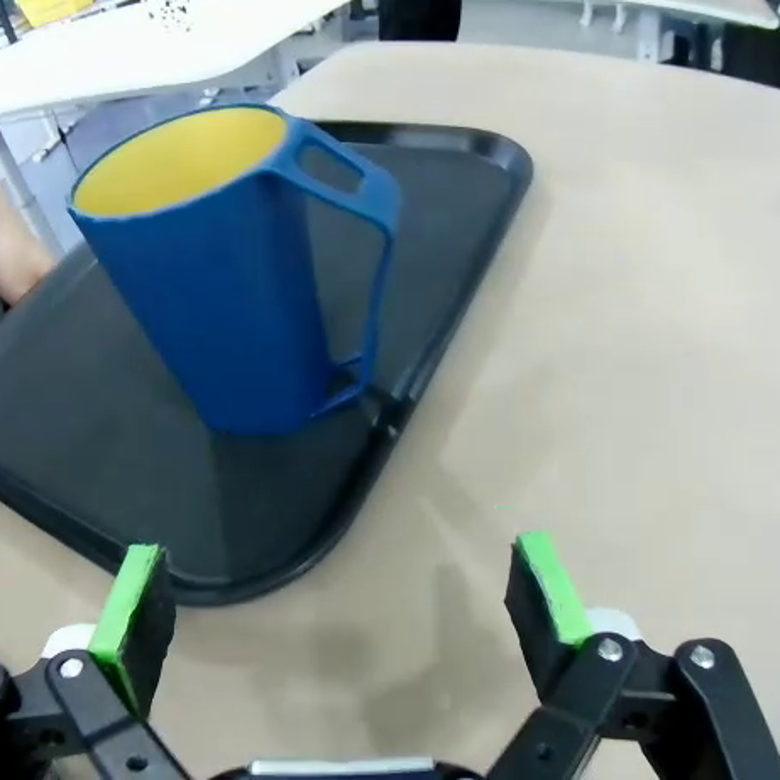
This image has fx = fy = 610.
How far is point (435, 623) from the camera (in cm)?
19.3
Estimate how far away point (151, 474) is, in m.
0.253
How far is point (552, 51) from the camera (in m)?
0.514
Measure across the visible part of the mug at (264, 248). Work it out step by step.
Physical size: about 13.5 cm
Edges: (178, 115), (360, 395)
Size in pixels = sqrt((360 - 178)^2 + (395 - 115)^2) = 334 px
